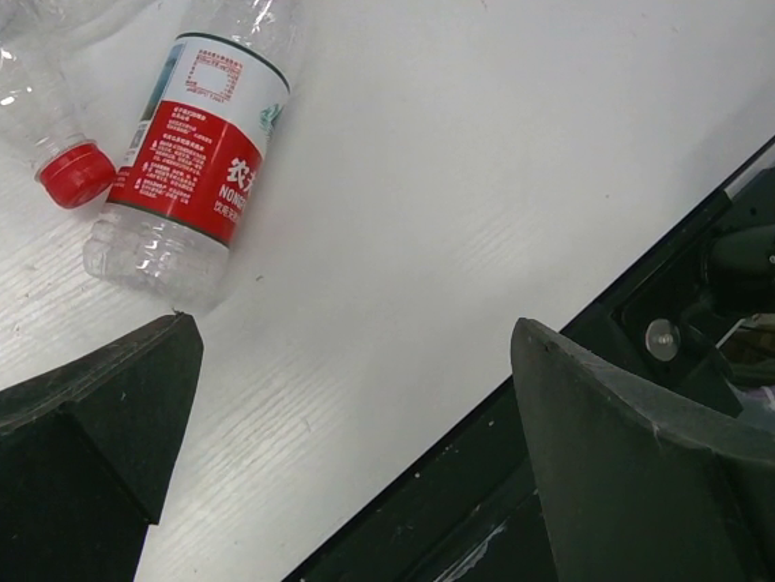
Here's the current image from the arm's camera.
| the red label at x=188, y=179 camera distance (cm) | 27.1 |
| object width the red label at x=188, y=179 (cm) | 5.4 |
